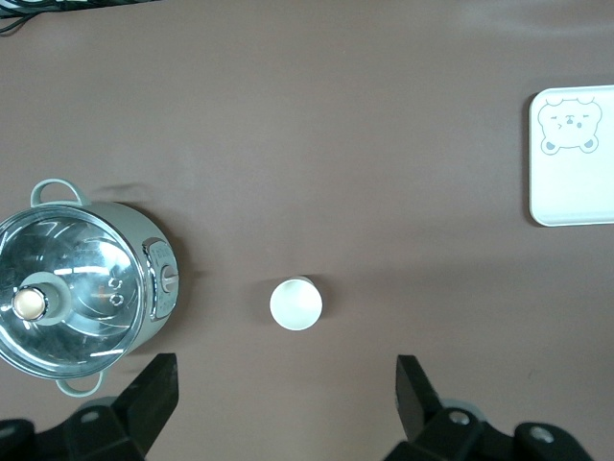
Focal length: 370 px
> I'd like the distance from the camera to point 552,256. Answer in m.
0.621 m
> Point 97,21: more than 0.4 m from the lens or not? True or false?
true
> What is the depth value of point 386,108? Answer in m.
0.608 m
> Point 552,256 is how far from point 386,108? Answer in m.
0.374 m
